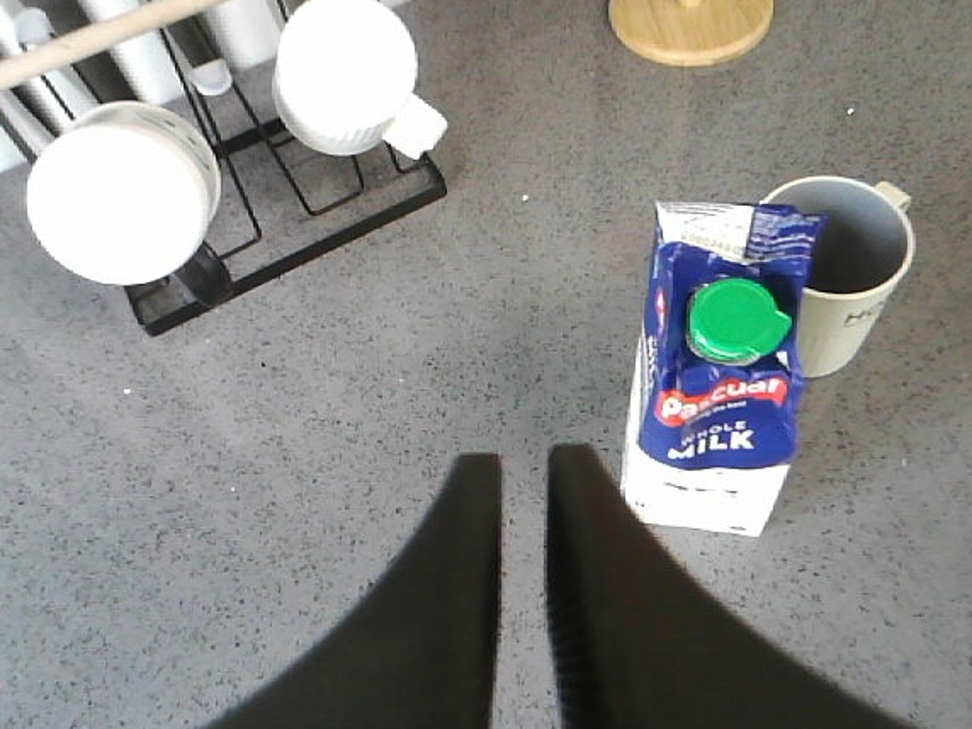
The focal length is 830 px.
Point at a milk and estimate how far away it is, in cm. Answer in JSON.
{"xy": [723, 369], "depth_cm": 32.0}
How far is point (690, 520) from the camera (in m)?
0.457
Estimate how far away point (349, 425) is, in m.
0.517
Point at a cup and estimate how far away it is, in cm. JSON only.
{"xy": [842, 269], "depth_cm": 50.7}
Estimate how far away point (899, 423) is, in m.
0.490
